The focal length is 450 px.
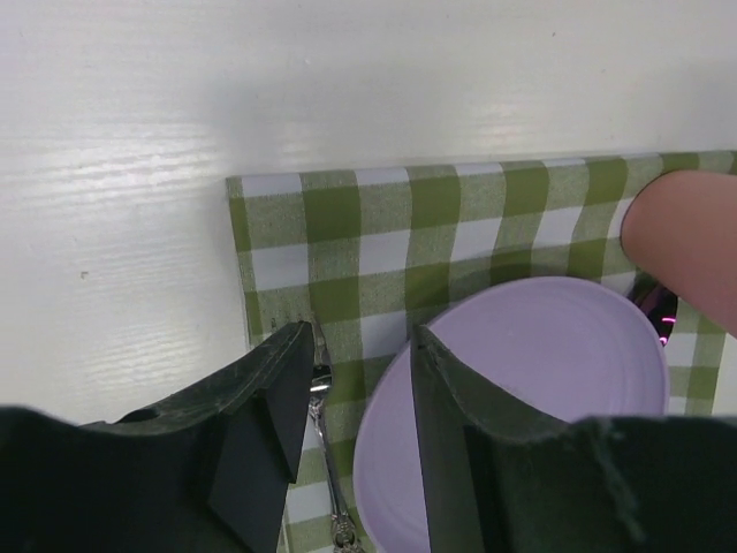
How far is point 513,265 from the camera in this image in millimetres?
250

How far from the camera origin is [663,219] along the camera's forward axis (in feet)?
0.762

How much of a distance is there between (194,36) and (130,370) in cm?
15.2

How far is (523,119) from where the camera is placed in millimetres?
229

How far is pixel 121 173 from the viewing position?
19.0 centimetres

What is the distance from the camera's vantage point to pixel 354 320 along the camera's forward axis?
0.767ft

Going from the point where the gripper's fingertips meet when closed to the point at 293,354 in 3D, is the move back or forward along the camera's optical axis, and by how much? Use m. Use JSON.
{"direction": "back", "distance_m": 0.034}

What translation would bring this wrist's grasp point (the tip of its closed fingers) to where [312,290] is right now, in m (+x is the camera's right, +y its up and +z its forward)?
(-0.025, 0.011, 0.072)

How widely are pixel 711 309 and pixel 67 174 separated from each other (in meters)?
0.295

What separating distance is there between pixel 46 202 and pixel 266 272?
0.094 m

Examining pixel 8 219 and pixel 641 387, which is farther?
pixel 641 387

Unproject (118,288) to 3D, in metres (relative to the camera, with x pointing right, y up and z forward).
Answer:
(-0.115, -0.003, 0.202)

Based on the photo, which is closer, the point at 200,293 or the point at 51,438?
the point at 51,438

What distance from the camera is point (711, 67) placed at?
0.247m

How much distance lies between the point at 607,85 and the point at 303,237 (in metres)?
0.179

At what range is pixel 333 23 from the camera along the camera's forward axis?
0.195 meters

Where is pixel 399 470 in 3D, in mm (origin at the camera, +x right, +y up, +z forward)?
(15, -110, 260)

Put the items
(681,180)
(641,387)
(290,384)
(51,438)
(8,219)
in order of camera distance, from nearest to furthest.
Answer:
(51,438) → (290,384) → (8,219) → (681,180) → (641,387)

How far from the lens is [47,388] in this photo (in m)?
0.205

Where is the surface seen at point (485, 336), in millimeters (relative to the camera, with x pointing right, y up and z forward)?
(62, -31, 249)

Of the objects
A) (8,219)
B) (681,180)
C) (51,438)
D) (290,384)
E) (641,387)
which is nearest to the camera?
(51,438)

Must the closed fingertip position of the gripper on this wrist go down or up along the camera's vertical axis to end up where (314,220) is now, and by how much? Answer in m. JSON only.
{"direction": "up", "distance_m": 0.043}

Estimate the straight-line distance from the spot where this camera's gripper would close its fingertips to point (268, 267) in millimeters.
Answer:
76

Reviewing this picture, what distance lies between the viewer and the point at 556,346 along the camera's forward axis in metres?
0.266

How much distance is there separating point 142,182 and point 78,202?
1.06 inches

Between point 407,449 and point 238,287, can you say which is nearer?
point 238,287

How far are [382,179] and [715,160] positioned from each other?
0.660ft
